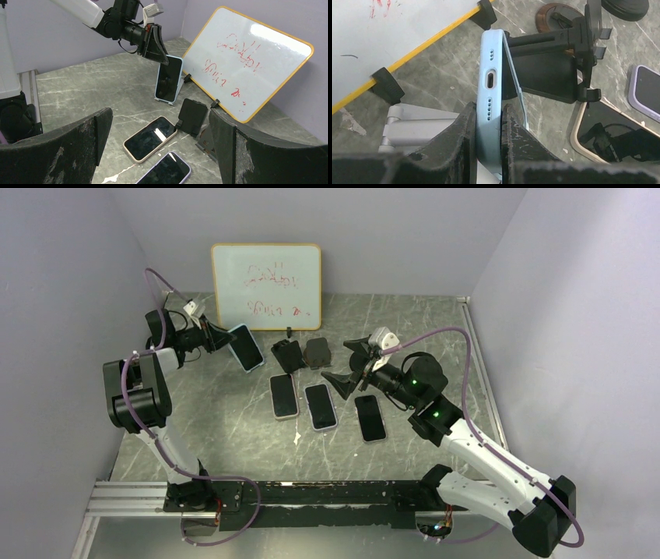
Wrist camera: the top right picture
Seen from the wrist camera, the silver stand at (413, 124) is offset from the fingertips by 6.9 cm to the left.
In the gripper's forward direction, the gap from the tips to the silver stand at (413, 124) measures 2.7 cm.
